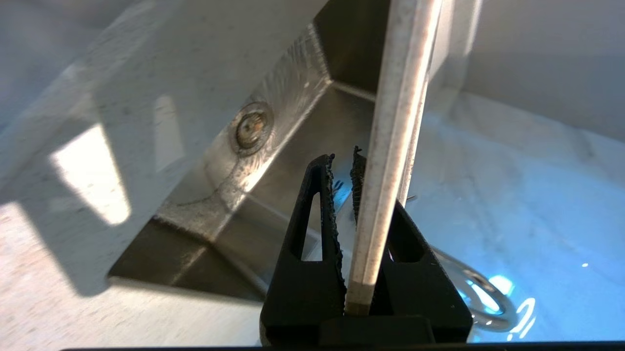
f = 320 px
[INFO] closest to lens, the point at (x=549, y=156) or the point at (x=535, y=320): the point at (x=535, y=320)
[INFO] the point at (x=535, y=262) farther than the point at (x=66, y=196) by: 406mm
[INFO] the point at (x=246, y=304) camera distance: 468mm
[INFO] straight-line distance the point at (x=535, y=262) to the point at (x=66, y=196): 729mm
[INFO] distance the point at (x=535, y=320) to the point at (x=559, y=94): 457mm
[INFO] distance camera to the point at (x=558, y=117): 690mm
[INFO] the point at (x=558, y=117) → the point at (x=246, y=304) length: 755mm
